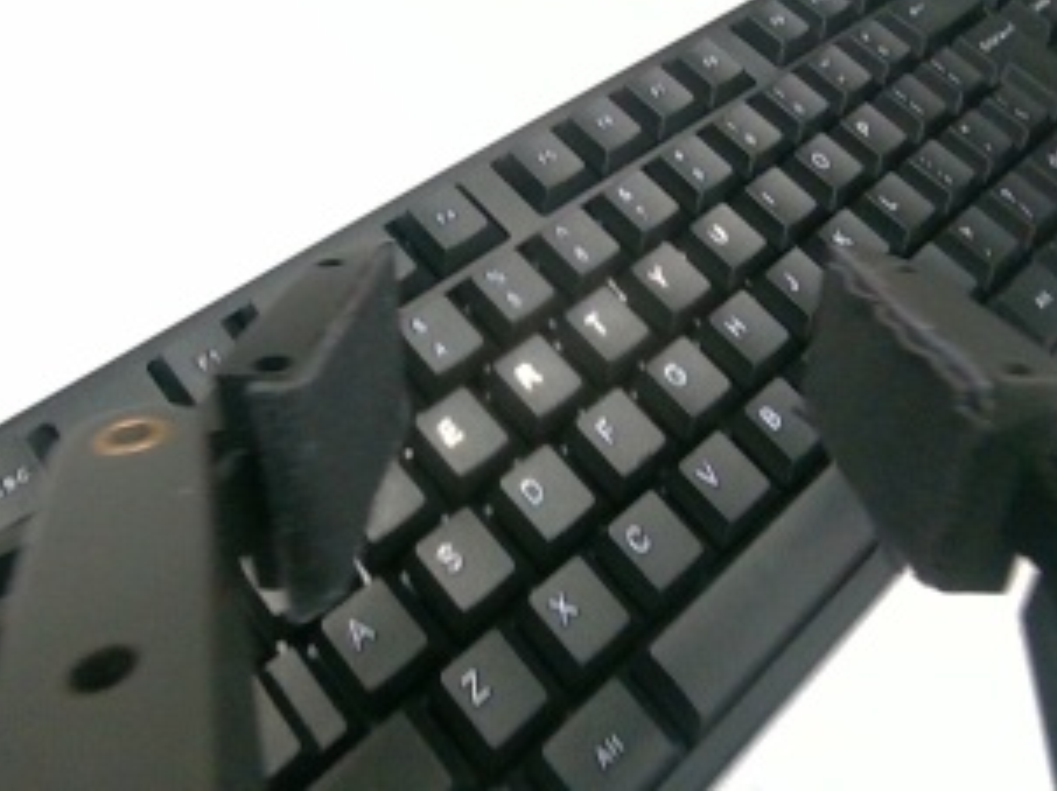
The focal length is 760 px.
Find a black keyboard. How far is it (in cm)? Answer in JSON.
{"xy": [985, 113], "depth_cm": 20.2}
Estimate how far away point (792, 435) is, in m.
0.149
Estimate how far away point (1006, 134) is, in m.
0.201
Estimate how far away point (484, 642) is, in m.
0.126
